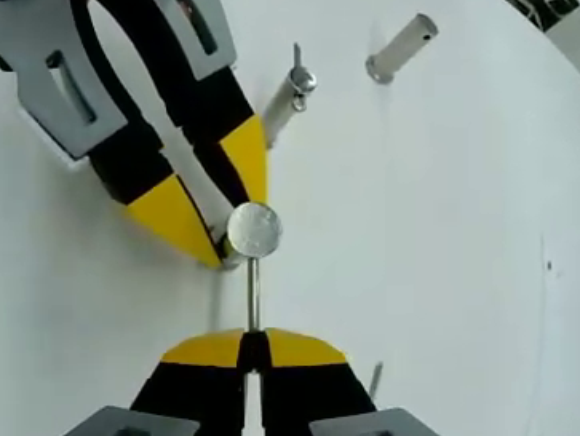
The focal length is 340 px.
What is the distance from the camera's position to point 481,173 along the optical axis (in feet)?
0.886

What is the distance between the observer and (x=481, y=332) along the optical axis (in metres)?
0.236

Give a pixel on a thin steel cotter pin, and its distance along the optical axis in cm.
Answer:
(253, 293), 12.6 cm

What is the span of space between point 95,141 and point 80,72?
22 millimetres

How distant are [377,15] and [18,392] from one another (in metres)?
0.388

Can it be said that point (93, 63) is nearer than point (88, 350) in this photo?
Yes

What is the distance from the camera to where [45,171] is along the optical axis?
142 mm

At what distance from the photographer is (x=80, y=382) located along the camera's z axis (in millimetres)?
131

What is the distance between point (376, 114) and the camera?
23.2 cm

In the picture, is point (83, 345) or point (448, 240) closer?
point (83, 345)

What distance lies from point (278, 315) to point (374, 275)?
0.217 ft

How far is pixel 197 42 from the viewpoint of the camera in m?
0.105

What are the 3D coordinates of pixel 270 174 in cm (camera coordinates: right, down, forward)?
(-1.1, -2.5, 19.1)

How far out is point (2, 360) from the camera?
115mm

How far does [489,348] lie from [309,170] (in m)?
0.219

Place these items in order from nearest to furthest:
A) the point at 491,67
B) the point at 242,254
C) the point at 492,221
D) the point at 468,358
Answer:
1. the point at 242,254
2. the point at 468,358
3. the point at 492,221
4. the point at 491,67

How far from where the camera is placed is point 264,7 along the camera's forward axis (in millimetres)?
217

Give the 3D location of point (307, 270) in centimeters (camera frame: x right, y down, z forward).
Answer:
(1.0, 3.0, 18.9)
